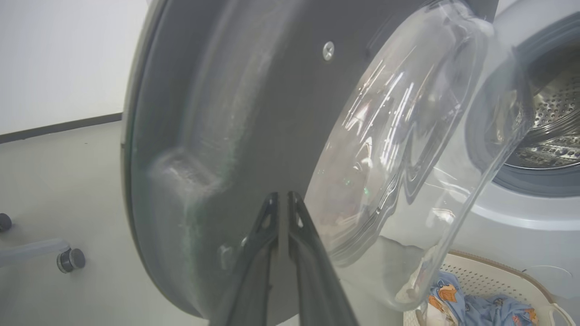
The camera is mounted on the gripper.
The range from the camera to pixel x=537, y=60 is 11.2 inches.
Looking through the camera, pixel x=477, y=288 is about 19.1 inches away.
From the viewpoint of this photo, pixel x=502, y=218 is 17.5 inches away.
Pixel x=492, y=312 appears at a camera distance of 17.4 inches.
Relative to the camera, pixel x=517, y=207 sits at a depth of 16.8 inches.
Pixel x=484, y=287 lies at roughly 18.9 inches from the camera.
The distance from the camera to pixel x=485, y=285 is 18.9 inches.
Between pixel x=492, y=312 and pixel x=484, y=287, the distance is 2.0 inches.
